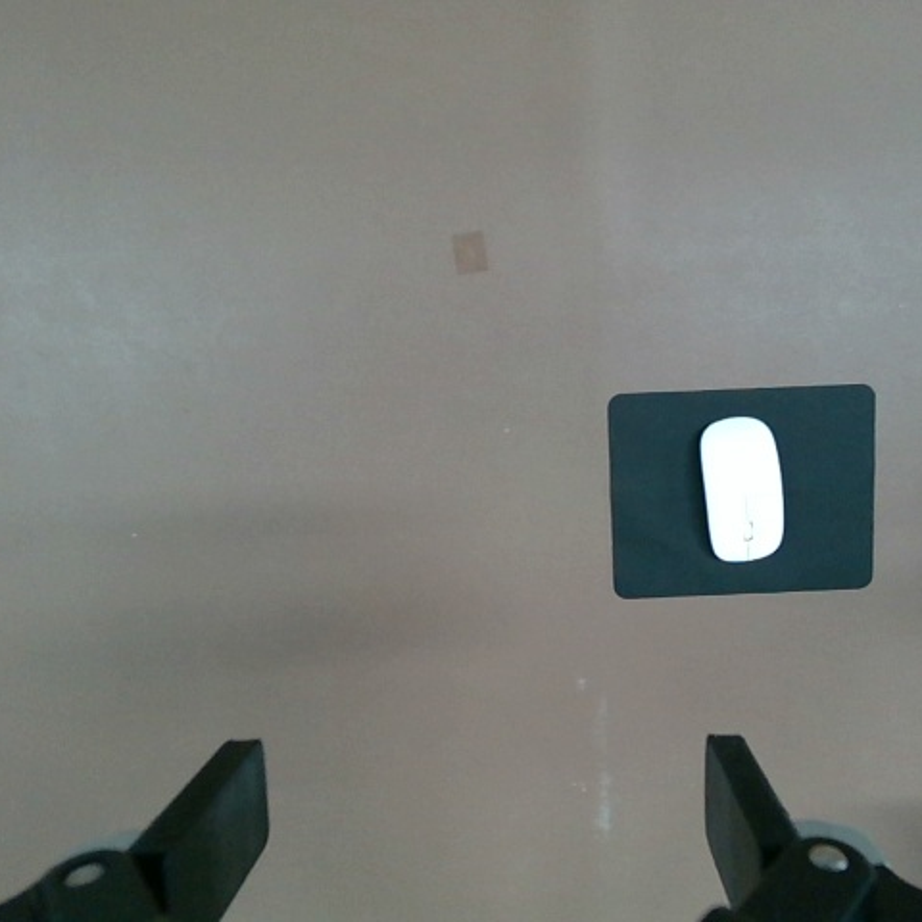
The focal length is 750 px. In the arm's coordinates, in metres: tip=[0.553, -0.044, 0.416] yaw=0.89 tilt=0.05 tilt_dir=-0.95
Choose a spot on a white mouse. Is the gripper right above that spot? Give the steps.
White mouse: at (742, 469)
Where the gripper would land: (530, 474)
Offset right in the image ≈ 0.163 m
Offset up in the image ≈ 0.002 m
Image right, in the arm's axes = (cos(yaw), sin(yaw)) = (cos(0.89), sin(0.89)) = (0.629, 0.777)
Image up, in the arm's axes = (-sin(yaw), cos(yaw)) = (-0.777, 0.629)
Move = offset right * image right + offset up * image up = 0.163 * (0.629, 0.777) + 0.002 * (-0.777, 0.629) = (0.101, 0.128) m
Goal = tip + move = (0.553, -0.044) + (0.101, 0.128) = (0.654, 0.084) m
Length of the move = sqrt(0.101^2 + 0.128^2) = 0.163 m
Lined up (within 0.02 m)? 0.163 >= 0.02, so no
